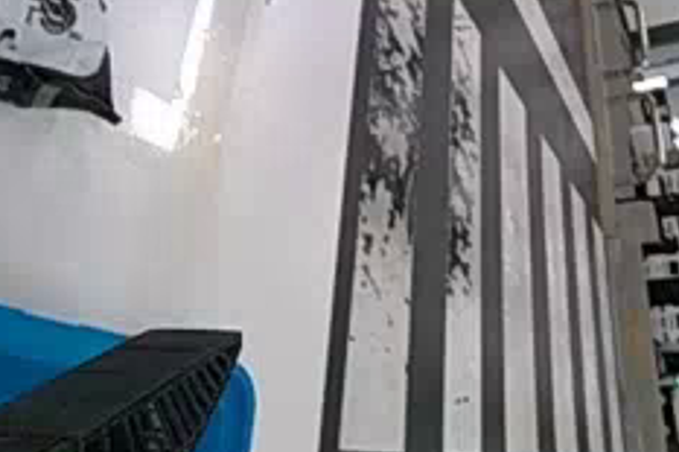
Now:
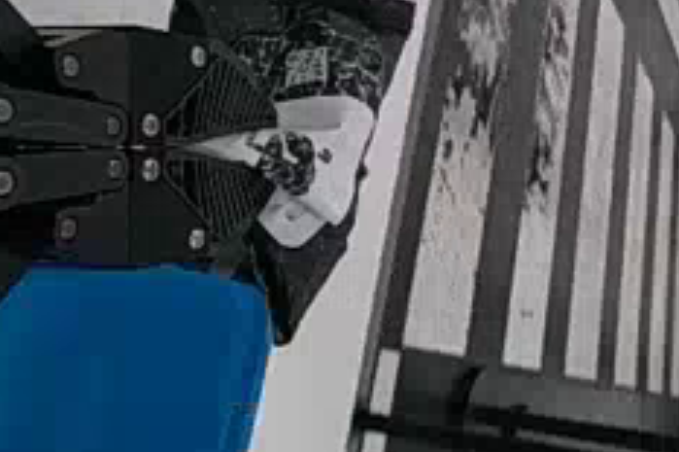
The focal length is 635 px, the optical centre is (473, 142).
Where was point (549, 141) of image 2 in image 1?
[465, 223]
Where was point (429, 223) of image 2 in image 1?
[356, 319]
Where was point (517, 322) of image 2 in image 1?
[453, 410]
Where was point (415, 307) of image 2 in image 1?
[349, 408]
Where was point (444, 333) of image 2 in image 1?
[381, 432]
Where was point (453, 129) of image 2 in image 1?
[371, 223]
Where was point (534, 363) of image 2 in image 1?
[475, 450]
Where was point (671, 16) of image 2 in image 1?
[567, 92]
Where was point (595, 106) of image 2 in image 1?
[506, 185]
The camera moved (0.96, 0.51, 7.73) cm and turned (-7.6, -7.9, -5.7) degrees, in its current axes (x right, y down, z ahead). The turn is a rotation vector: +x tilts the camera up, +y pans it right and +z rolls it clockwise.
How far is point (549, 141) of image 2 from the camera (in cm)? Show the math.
In image 1: (465, 223)
Lens distortion: small
With the camera's turn undone = (465, 223) rotated by (7.6, 7.9, 5.7) degrees = (549, 142)
Disparity in y = 142 - 141 = 1 px, too small to triangulate
Depth by eye: about 293.6 cm
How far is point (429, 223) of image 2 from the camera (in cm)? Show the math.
In image 1: (356, 319)
Lens distortion: small
With the camera's turn undone = (356, 319) rotated by (7.6, 7.9, 5.7) degrees = (435, 221)
Disparity in x = 435 - 429 = 6 px, too small to triangulate
Depth by eye: about 198.0 cm
